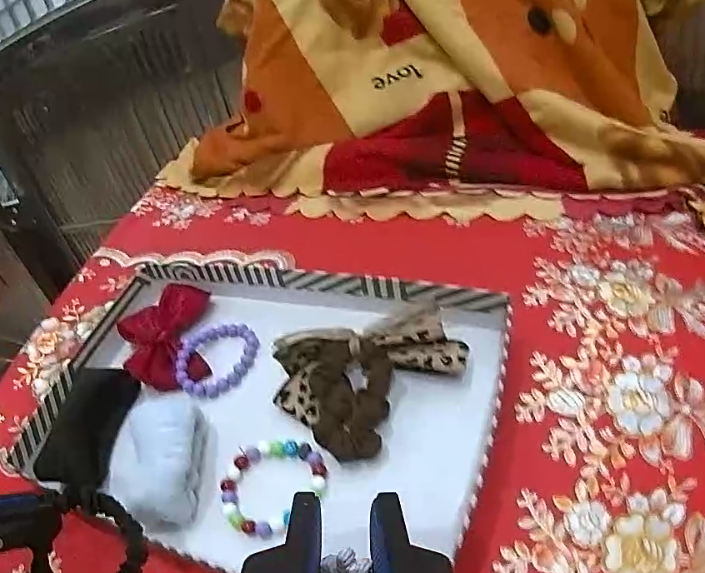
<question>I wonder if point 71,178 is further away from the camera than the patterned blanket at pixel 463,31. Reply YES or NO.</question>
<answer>YES.</answer>
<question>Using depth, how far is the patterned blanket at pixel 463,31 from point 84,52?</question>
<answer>28.0 inches.</answer>
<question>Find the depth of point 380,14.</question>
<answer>21.5 inches.</answer>
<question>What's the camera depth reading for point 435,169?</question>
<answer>20.6 inches.</answer>
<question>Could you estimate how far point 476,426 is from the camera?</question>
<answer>12.1 inches.</answer>
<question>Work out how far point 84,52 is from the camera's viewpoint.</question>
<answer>32.1 inches.</answer>
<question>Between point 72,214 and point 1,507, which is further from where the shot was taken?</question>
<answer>Point 72,214.</answer>
